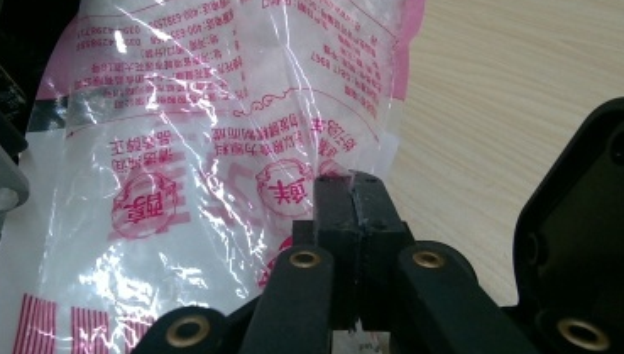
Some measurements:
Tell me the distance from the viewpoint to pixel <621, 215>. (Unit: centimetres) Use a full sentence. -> By my estimate, pixel <621, 215> is 7.5 cm from the camera.
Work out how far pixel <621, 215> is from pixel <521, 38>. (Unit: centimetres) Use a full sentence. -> Going straight from pixel <621, 215> to pixel <521, 38> covers 30.1 cm.
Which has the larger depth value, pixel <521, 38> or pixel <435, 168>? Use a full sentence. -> Of pixel <521, 38> and pixel <435, 168>, the more distant from the viewpoint is pixel <521, 38>.
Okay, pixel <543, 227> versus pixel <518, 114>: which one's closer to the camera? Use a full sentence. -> Of pixel <543, 227> and pixel <518, 114>, the one in front from the camera's view is pixel <543, 227>.
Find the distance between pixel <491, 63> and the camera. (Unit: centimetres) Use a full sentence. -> The distance from the camera to pixel <491, 63> is 30.9 cm.
